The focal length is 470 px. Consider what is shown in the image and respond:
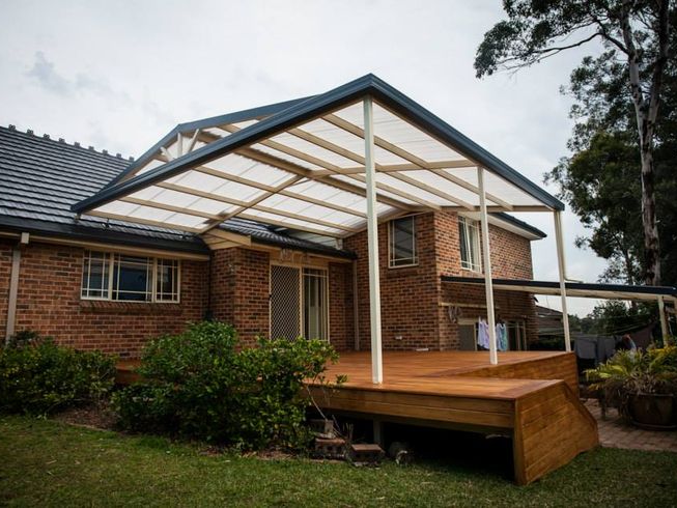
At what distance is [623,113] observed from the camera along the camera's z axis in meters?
19.1

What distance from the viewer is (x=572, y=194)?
24.8 m

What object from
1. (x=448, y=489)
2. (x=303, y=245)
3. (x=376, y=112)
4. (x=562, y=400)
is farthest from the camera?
(x=303, y=245)

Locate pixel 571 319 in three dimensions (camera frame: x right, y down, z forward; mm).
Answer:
(12096, 3411, 24176)

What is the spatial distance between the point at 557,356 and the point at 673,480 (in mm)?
4389

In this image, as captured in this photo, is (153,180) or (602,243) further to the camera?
(602,243)

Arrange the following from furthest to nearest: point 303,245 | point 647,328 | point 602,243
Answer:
point 602,243 → point 647,328 → point 303,245

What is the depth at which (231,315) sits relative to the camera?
938cm

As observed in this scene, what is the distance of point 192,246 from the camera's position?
31.3 feet

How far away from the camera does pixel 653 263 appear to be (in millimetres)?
14049

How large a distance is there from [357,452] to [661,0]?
56.6 ft

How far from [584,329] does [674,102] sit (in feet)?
34.6

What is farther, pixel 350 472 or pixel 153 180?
pixel 153 180

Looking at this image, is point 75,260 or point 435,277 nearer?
point 75,260

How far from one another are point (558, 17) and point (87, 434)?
18.5 m

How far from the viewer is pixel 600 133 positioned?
21.9 m

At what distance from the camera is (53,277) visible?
25.6 feet

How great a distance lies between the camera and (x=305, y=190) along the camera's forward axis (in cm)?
896

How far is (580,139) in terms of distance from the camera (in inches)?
941

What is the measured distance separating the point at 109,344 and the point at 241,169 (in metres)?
4.01

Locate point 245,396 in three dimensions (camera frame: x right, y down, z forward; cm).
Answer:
(-92, 141, 463)

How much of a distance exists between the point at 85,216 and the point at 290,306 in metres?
4.63

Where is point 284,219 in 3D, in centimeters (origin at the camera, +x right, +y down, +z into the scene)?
(-123, -79, 1064)
